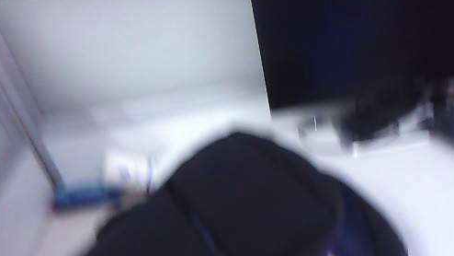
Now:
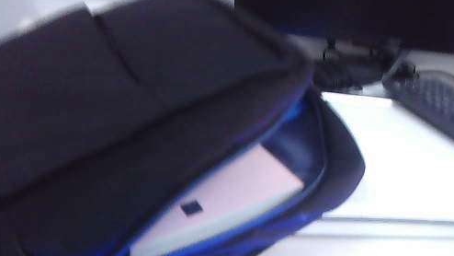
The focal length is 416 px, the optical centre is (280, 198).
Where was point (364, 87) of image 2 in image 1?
[400, 120]
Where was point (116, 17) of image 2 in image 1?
[188, 186]
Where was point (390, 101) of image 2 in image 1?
[427, 134]
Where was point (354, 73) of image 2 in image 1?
[388, 115]
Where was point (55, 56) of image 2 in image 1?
[158, 243]
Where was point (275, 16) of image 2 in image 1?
[305, 94]
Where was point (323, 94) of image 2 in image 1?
[364, 147]
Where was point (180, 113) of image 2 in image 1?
out of view
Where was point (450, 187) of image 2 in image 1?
out of view
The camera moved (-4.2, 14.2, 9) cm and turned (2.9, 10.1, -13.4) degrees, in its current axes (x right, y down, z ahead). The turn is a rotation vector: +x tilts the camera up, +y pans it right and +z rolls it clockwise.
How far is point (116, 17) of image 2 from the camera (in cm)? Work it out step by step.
Match in image 1: (188, 186)
Lens distortion: small
Without the rotation = (188, 186) rotated by (-2.9, -10.1, 13.4) degrees = (111, 176)
Parallax in y = 176 - 17 = 159 px
Pixels from centre = 176 - 198 = -22 px
Depth = (focal length * move down - pixels from centre * move ahead) / parallax = (416 * 14.2 - (-22) * 9) / 159 = (5907.2 - (-198)) / 159 = 6105.2 / 159 = 38.4 cm
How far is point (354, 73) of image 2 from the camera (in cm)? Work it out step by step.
Match in image 1: (388, 115)
Lens distortion: small
Without the rotation = (388, 115) rotated by (-2.9, -10.1, 13.4) degrees = (326, 157)
Parallax in y = 157 - 73 = 84 px
Pixels from centre = 157 - 198 = -41 px
Depth = (focal length * move down - pixels from centre * move ahead) / parallax = (416 * 14.2 - (-41) * 9) / 84 = (5907.2 - (-369)) / 84 = 6276.2 / 84 = 74.7 cm
